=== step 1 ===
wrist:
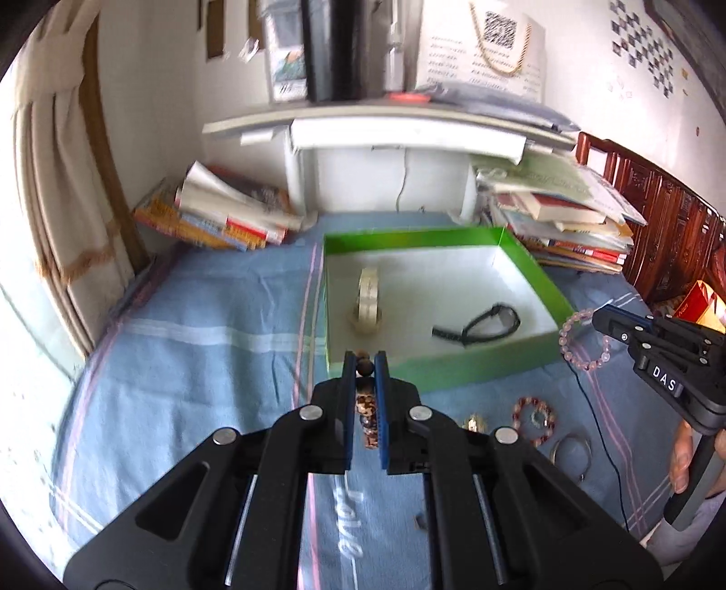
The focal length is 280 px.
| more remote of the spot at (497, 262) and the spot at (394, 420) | the spot at (497, 262) |
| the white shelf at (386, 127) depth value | 235 mm |
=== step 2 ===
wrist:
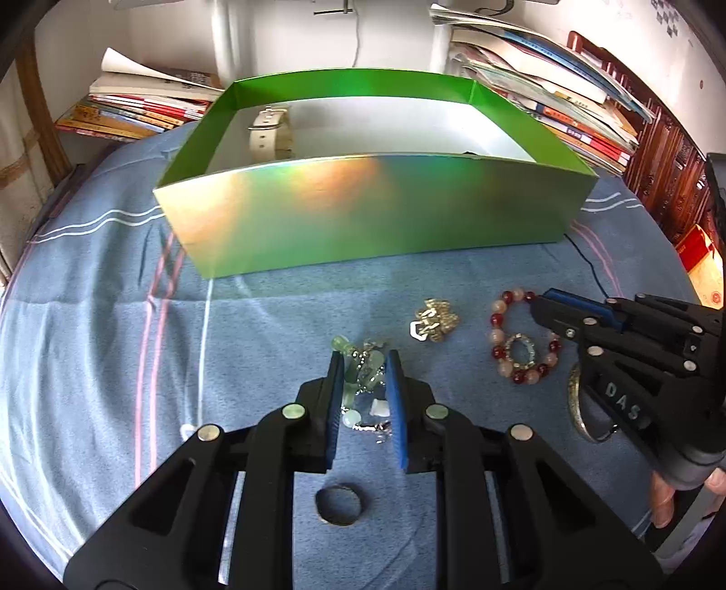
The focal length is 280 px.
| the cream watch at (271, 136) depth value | 168 mm |
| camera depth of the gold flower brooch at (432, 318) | 139 mm |
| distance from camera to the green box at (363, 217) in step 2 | 141 mm |
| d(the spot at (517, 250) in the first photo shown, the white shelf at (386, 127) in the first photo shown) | 259 mm |
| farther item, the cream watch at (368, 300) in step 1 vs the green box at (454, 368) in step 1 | the cream watch |
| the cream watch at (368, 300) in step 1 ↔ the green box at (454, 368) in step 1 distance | 115 mm |
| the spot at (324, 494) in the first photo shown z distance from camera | 193 mm |
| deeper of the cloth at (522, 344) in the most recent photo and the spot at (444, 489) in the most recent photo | the cloth at (522, 344) in the most recent photo |
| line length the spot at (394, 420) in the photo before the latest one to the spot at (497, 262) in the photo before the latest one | 408 mm |
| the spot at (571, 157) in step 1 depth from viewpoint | 501 mm |
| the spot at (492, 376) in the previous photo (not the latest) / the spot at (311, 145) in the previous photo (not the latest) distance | 305 mm |
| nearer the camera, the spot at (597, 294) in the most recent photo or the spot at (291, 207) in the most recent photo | the spot at (291, 207) in the most recent photo |
